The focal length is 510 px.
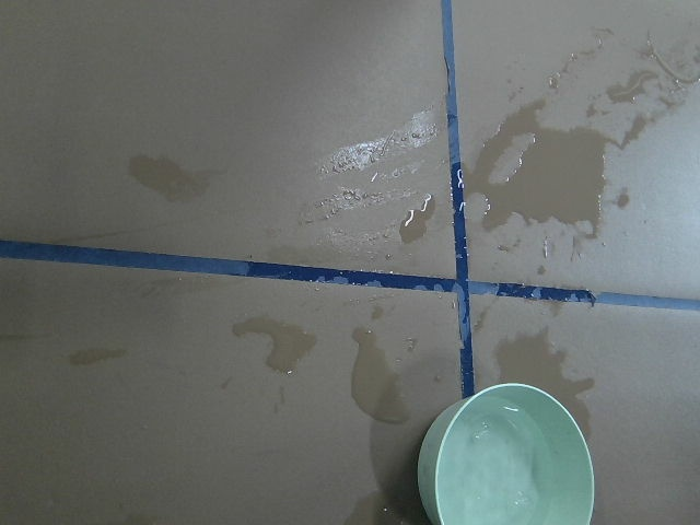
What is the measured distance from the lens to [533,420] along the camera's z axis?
1.158 feet

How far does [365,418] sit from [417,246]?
12.8 cm

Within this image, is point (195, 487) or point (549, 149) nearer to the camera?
point (195, 487)

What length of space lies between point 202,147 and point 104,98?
0.215 feet

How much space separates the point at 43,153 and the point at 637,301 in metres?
0.463

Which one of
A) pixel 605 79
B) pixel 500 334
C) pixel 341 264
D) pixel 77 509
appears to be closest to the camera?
pixel 77 509

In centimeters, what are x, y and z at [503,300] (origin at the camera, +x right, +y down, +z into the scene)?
(11.8, 2.7, 39.3)

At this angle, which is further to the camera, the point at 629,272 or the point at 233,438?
the point at 629,272

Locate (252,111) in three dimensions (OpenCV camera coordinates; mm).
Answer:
(-68, -107, 353)

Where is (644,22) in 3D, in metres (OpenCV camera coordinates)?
(0.308, -0.255, 0.530)

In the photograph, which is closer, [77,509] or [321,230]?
[77,509]

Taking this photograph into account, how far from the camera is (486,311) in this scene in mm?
385

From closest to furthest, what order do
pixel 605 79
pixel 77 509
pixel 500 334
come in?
1. pixel 77 509
2. pixel 500 334
3. pixel 605 79

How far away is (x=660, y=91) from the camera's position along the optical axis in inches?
20.26

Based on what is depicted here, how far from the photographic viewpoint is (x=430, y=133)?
402mm

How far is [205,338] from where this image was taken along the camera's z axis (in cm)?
31.0

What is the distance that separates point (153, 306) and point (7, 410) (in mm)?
90

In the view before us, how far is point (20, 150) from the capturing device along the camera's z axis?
29.6 cm

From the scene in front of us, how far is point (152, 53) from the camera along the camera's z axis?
337mm

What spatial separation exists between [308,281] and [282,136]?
105 millimetres

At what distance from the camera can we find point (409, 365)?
35.4cm

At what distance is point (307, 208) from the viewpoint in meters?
0.352

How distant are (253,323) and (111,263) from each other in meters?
0.091
